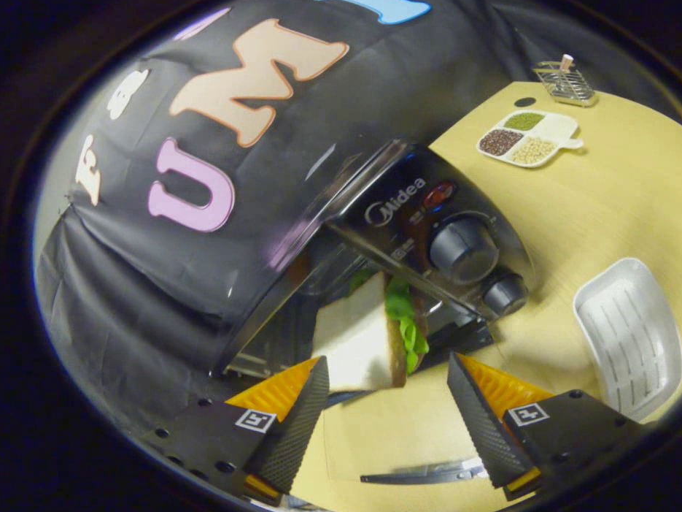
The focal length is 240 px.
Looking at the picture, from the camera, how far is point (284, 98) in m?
0.433

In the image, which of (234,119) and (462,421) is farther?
(234,119)

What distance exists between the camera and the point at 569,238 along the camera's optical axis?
0.511ft

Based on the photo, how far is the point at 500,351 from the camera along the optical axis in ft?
0.559

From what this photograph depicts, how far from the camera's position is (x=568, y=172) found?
17.2 cm

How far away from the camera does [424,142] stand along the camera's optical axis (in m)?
0.519

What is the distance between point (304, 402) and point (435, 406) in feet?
0.609

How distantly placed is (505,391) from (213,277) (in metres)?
0.929

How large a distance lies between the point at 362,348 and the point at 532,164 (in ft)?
1.053

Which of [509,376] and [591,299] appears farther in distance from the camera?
[591,299]

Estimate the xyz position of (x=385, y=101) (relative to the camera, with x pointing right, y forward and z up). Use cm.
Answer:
(8.0, 44.6, 41.7)

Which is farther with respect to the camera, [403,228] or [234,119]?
[234,119]

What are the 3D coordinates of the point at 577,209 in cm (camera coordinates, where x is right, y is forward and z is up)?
(24.3, 15.4, 6.2)

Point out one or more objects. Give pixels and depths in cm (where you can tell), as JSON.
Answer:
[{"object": "small wire rack", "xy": [565, 83]}, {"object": "white slotted tray", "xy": [627, 335]}, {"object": "yellow table", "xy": [631, 211]}, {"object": "black toaster oven", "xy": [419, 211], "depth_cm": 10.8}]

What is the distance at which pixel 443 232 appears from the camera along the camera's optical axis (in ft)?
0.370

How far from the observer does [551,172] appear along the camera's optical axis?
195 millimetres

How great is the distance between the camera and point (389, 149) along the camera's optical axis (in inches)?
3.98

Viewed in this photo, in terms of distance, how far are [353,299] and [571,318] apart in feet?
0.671
